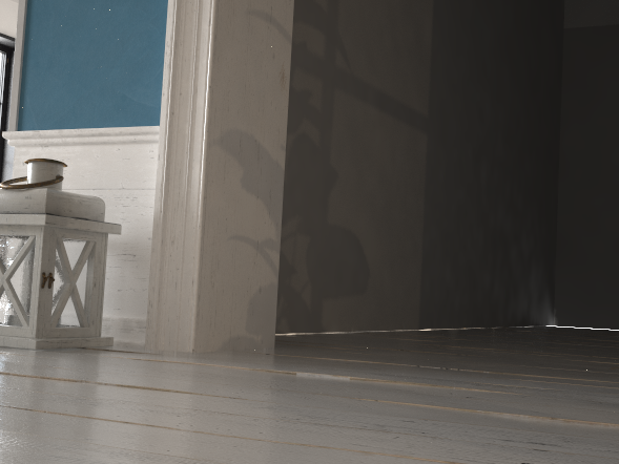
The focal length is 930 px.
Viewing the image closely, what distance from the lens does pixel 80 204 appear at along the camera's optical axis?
2400mm

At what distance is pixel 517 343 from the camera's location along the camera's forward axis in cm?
390

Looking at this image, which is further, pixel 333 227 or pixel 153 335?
pixel 333 227

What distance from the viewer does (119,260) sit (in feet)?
8.43

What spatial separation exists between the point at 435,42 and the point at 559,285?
136 inches

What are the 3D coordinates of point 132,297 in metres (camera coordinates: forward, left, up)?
(2.54, 0.48, -0.18)

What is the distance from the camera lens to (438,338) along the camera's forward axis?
13.3 ft

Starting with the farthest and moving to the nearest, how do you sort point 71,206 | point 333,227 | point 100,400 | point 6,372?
point 333,227
point 71,206
point 6,372
point 100,400

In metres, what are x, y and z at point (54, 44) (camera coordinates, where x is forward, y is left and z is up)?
(2.75, 0.74, 0.55)

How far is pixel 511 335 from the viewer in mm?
4954

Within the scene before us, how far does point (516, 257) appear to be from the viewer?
6823 millimetres

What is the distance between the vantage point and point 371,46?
175 inches

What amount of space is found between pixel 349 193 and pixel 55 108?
178 centimetres

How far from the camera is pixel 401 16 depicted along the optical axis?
477 centimetres

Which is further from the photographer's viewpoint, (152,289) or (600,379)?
(152,289)

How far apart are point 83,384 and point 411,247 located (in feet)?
11.6

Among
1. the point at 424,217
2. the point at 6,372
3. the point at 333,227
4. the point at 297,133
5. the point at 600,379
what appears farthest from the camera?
the point at 424,217

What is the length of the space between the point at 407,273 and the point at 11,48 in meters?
6.55

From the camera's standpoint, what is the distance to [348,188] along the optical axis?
4234 mm

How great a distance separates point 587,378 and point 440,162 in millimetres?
3269

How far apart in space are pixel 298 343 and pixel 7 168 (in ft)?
24.4

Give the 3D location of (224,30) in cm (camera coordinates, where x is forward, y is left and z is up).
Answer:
(250, 23, 54)

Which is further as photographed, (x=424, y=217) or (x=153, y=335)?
(x=424, y=217)
